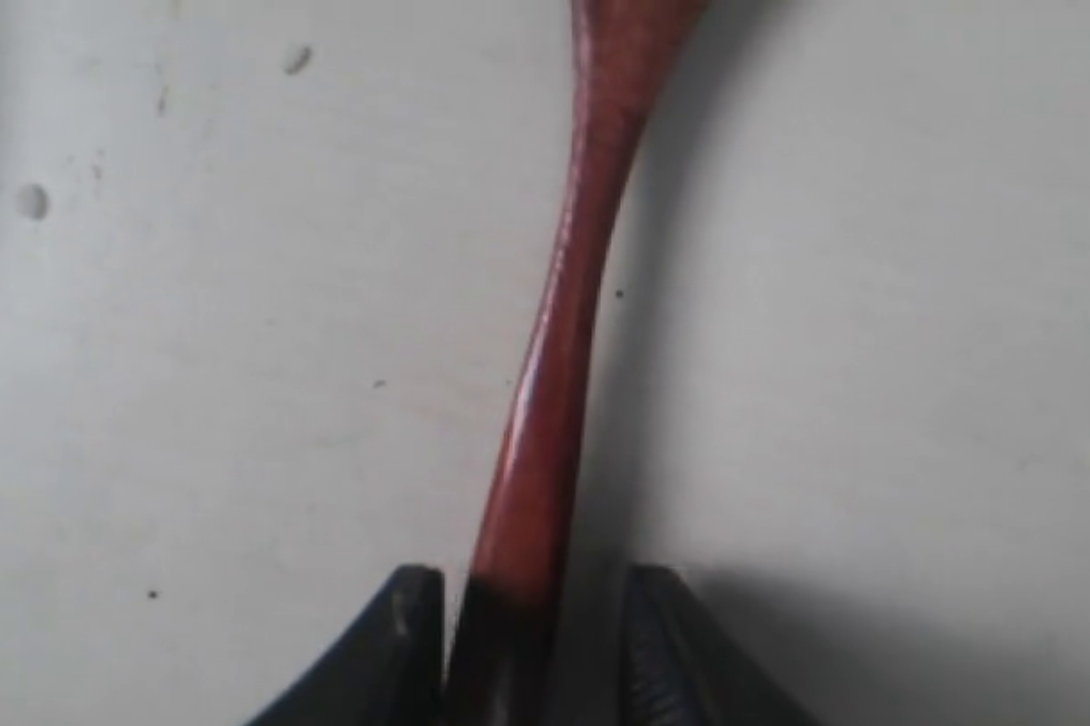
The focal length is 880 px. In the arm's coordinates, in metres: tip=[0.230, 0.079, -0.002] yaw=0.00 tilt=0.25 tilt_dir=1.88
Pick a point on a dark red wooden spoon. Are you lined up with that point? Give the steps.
Dark red wooden spoon: at (628, 40)
Spot straight below the gripper: (536, 627)
Offset right in the image: about 0.010 m
Offset up in the image: about 0.078 m
Image right, in the arm's axes = (cos(yaw), sin(yaw)) = (cos(0.00), sin(0.00)) = (1.000, 0.000)
Image up, in the arm's axes = (-sin(yaw), cos(yaw)) = (0.000, 1.000)
Move = offset right * image right + offset up * image up = 0.010 * (1.000, 0.000) + 0.078 * (0.000, 1.000) = (0.010, 0.078) m
Goal = tip + move = (0.230, 0.079) + (0.010, 0.078) = (0.240, 0.157) m
Distance to move = sqrt(0.010^2 + 0.078^2) = 0.079 m
Lined up (within 0.02 m)? 0.079 >= 0.02, so no
